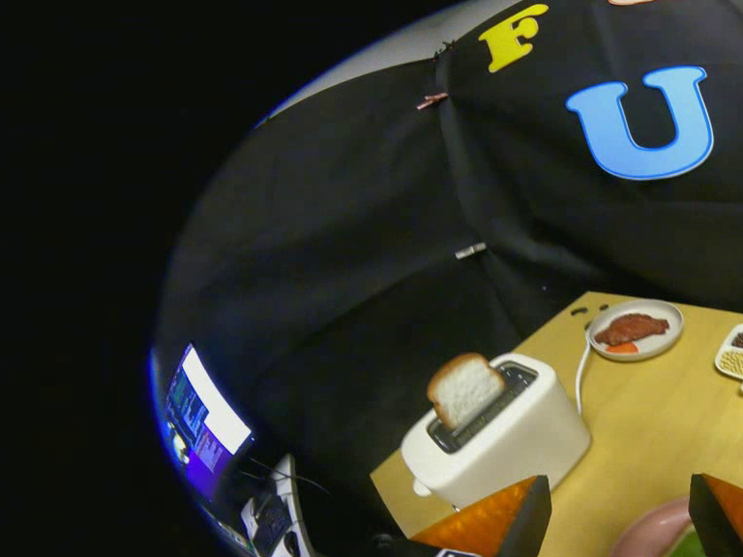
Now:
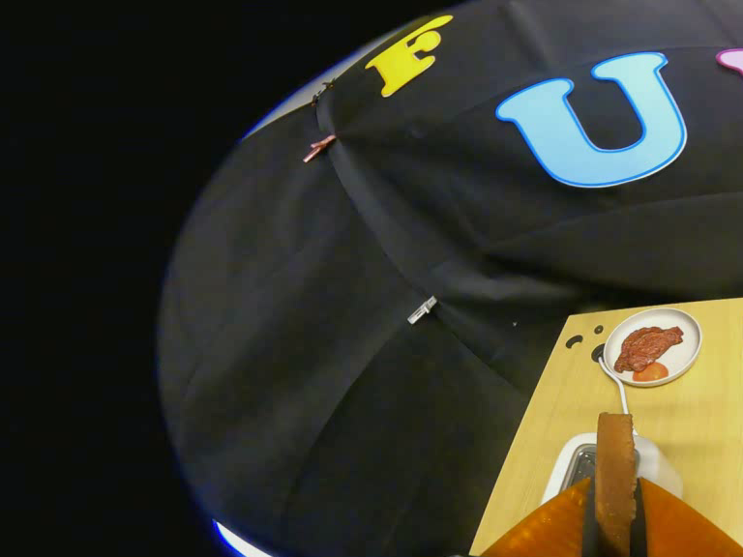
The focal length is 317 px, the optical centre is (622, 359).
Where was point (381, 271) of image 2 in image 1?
[446, 211]
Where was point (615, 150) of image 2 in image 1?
[651, 149]
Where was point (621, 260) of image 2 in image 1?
[642, 250]
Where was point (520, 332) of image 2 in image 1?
[548, 297]
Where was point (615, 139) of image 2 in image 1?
[652, 139]
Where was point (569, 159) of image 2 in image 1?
[613, 151]
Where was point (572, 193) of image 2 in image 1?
[610, 181]
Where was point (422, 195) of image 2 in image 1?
[498, 158]
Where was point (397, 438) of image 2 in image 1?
[398, 351]
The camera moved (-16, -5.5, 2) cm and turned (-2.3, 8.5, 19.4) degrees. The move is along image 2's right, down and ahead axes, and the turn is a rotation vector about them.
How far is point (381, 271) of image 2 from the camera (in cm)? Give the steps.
In image 1: (446, 211)
Lens distortion: too large to triangulate
Depth ≈ 64.1 cm
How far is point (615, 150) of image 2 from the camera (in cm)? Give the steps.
In image 1: (651, 149)
Lens distortion: too large to triangulate
Depth ≈ 45.2 cm
